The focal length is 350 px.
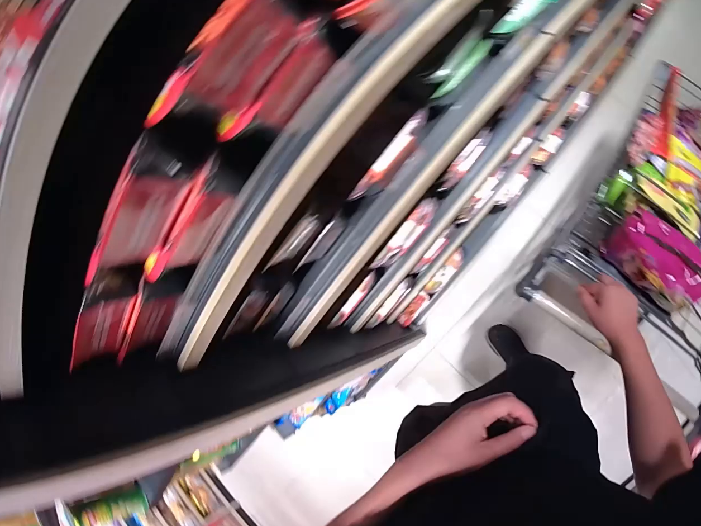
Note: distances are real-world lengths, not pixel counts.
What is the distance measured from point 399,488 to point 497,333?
1076mm

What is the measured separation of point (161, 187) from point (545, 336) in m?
1.521

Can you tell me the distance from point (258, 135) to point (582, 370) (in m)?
1.684

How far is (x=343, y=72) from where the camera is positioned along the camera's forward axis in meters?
0.349

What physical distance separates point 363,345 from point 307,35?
0.924 metres

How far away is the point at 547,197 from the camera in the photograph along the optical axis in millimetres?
1263

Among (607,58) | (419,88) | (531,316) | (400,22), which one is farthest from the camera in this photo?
(531,316)

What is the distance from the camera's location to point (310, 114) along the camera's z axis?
37.1 cm

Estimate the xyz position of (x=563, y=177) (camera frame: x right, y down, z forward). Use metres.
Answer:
(0.883, -0.376, 1.216)

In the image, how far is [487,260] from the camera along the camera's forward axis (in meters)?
1.359

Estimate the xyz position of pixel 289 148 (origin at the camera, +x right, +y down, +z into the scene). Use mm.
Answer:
(-74, -136, 391)

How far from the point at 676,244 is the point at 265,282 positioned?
32.23 inches

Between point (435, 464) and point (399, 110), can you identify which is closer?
point (435, 464)

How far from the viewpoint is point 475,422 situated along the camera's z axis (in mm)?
351

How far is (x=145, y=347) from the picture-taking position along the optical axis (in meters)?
0.418

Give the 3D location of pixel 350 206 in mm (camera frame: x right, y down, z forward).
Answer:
(-2, -110, 670)

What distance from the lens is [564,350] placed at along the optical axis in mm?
1319

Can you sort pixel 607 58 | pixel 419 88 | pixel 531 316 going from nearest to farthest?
pixel 419 88, pixel 607 58, pixel 531 316

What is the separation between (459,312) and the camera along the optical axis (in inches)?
56.83

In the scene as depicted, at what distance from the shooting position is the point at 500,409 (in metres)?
0.355

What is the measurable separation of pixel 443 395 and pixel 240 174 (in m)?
1.460

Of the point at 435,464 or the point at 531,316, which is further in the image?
the point at 531,316
